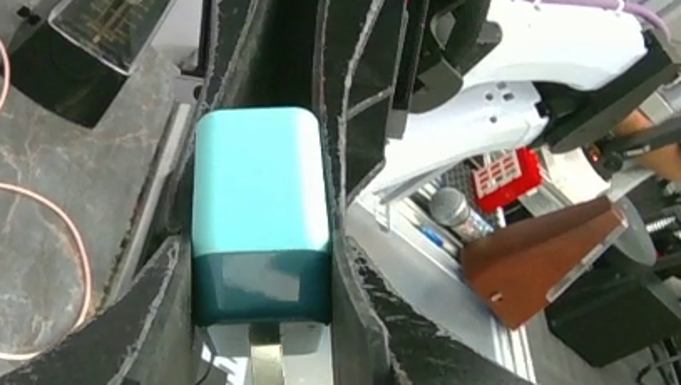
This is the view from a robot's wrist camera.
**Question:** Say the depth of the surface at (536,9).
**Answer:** About 17.5 in

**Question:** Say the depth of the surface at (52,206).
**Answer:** About 20.8 in

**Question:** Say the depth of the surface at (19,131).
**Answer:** About 21.4 in

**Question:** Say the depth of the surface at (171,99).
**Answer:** About 28.1 in

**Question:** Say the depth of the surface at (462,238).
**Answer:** About 40.7 in

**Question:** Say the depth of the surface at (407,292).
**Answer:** About 33.7 in

